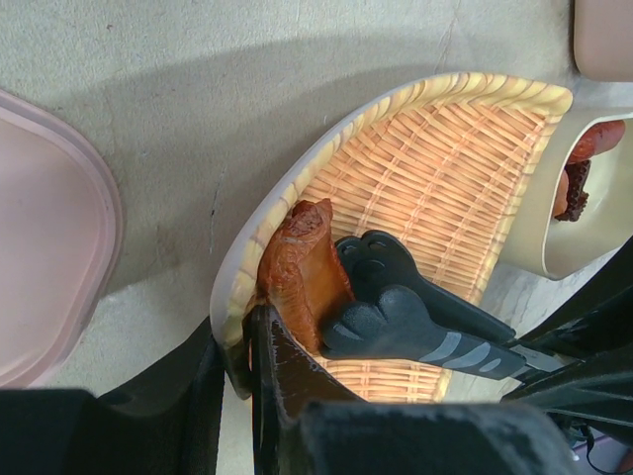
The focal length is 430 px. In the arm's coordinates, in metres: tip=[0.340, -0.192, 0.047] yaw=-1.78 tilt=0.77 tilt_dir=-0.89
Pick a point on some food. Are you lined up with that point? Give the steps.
Food: at (304, 281)
Spot straight below the gripper: (203, 279)
Gap right in the image ≈ 0.022 m
Gap up in the image ≈ 0.008 m
Image right, in the arm's axes = (cos(yaw), sin(yaw)) = (cos(-1.78), sin(-1.78)) = (-0.208, -0.978)
Image up, in the arm's axes = (-sin(yaw), cos(yaw)) = (0.978, -0.208)
Move = gap right × image right + gap up × image up = 0.022 × (-0.208, -0.978) + 0.008 × (0.978, -0.208) = (0.003, -0.023) m
Target = tip + move = (0.340, -0.192) + (0.003, -0.023) = (0.343, -0.215) m
Length of the move = √(0.003² + (-0.023)²) = 0.023 m
Lined up (within 0.02 m)? 0.023 ≥ 0.02, so no
